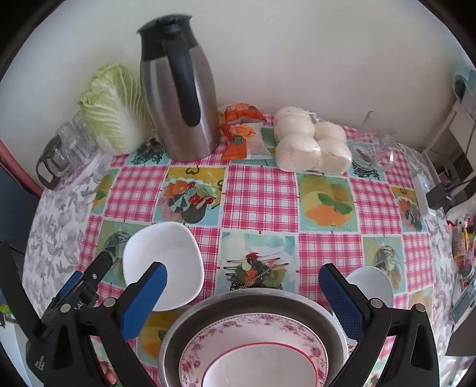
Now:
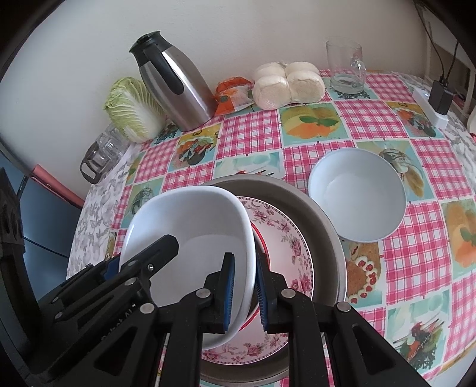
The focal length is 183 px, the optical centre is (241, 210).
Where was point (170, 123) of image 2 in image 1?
[154, 138]
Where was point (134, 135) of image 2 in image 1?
[108, 147]
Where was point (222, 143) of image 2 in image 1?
[229, 203]
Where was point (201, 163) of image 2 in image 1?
[201, 225]
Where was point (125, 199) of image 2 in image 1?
[92, 236]
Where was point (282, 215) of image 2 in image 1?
[312, 333]
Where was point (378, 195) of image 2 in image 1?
hidden
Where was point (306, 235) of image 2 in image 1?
[326, 346]
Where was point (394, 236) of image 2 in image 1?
hidden
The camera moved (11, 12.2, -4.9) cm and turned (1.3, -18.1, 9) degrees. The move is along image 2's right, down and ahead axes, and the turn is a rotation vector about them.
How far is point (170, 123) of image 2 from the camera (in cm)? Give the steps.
Same point in image 1: (154, 138)
Lens distortion: too large to triangulate
Depth ≈ 48.0 cm
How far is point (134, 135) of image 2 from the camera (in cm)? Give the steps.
Same point in image 1: (108, 147)
Lens distortion: too large to triangulate
Depth ≈ 42.1 cm
